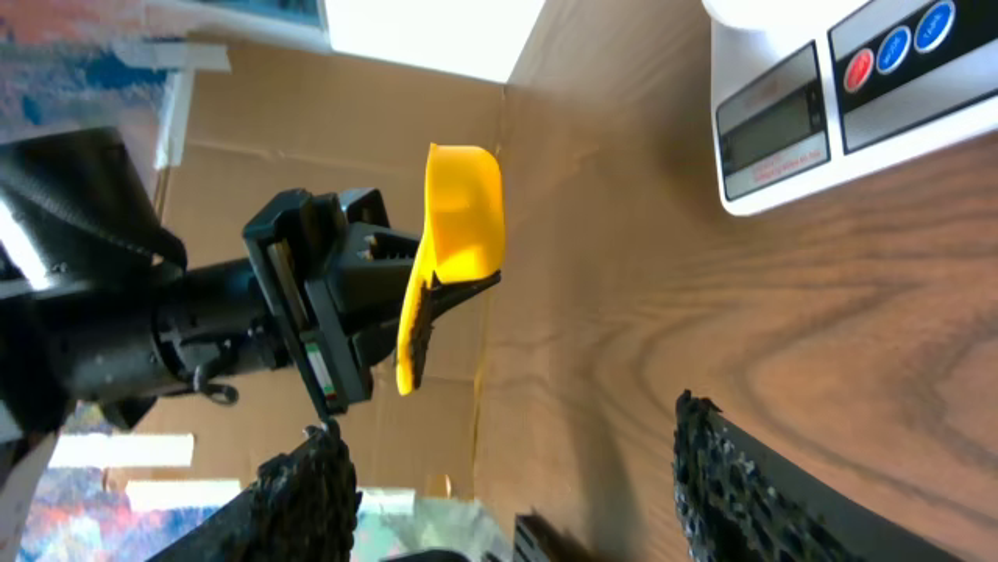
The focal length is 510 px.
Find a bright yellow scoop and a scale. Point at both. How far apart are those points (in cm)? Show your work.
Bright yellow scoop: pixel (462, 244), depth ≈ 21.5 cm
Scale: pixel (847, 96), depth ≈ 20.2 cm
Difference in the image plane ≈ 16.7 cm
Depth difference = 21.5 − 20.2 = 1.3 cm
Distance = √(difference in the image plane² + depth difference²) = √(16.7² + 1.3²) = 16.8 cm
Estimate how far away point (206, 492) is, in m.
0.842
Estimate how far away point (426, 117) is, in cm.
100.3
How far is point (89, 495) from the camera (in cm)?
81.3
